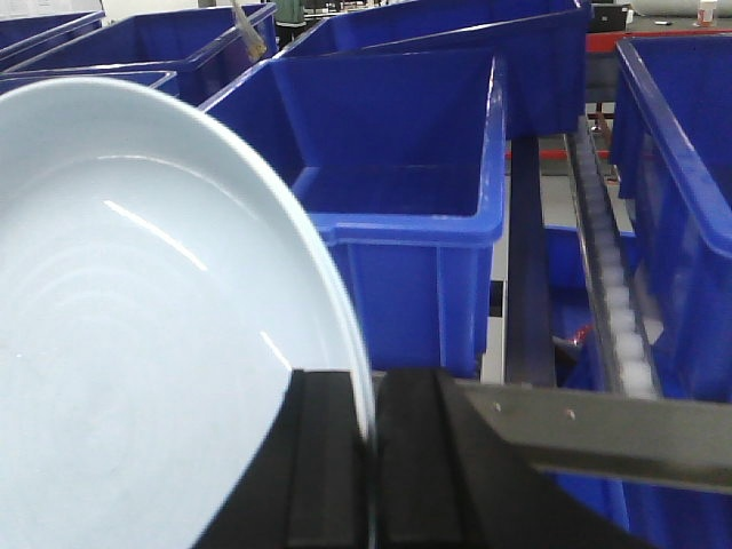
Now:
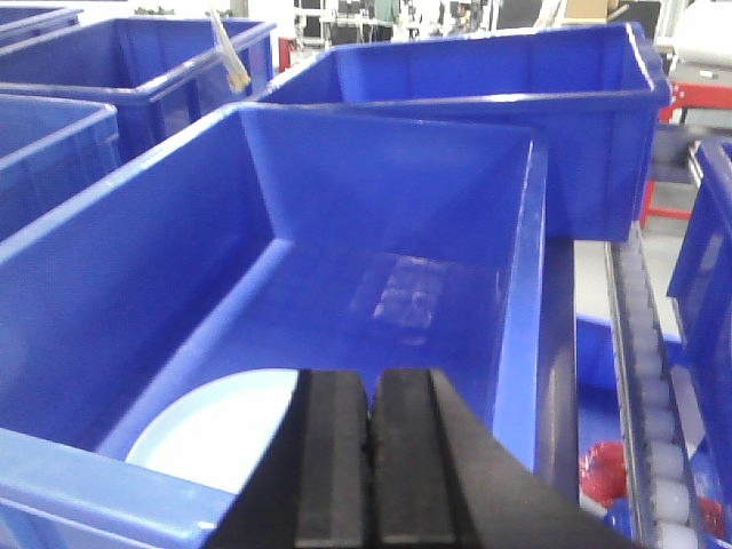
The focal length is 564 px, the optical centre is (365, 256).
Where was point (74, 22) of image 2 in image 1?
[99, 25]
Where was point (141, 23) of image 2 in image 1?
[159, 17]
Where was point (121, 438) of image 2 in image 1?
hidden
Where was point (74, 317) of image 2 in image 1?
hidden
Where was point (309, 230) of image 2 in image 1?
[331, 156]
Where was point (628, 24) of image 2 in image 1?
out of view
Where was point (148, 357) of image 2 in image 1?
hidden
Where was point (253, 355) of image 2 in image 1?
hidden
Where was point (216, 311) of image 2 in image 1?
hidden
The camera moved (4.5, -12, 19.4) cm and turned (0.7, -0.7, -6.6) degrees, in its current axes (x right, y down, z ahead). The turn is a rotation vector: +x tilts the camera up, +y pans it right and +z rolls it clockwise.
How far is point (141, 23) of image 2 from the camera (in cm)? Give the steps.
Match in image 1: (159, 17)
Lens distortion: small
Without the rotation = (159, 17) rotated by (-0.7, 0.7, 6.6) degrees = (196, 5)
Disparity in x = 196 − 141 = 55 px
Pixels from centre = 196 − 365 = -169 px
Depth = (focal length × move right − pixels from centre × move ahead) ÷ disparity = (564 × 4.5 − (-169) × 19.4) ÷ 55 = (2538 − (-3278.6)) ÷ 55 = 5816.6 ÷ 55 = 105.8 cm
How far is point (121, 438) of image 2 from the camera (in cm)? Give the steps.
Match in image 1: hidden, so can't triangulate
Depth by eye ≈ 44.1 cm
